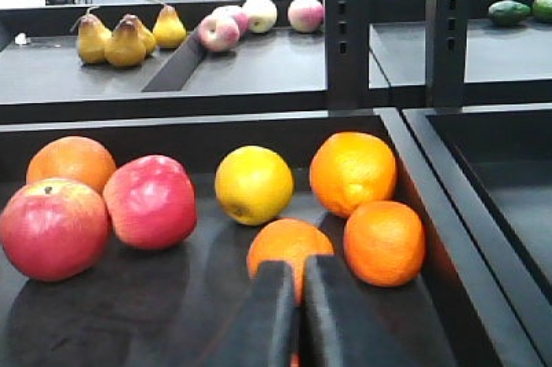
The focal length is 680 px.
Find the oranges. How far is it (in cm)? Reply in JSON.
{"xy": [353, 173], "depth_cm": 69.2}
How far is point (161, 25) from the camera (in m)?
1.446
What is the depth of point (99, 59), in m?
1.359
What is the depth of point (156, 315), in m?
0.583
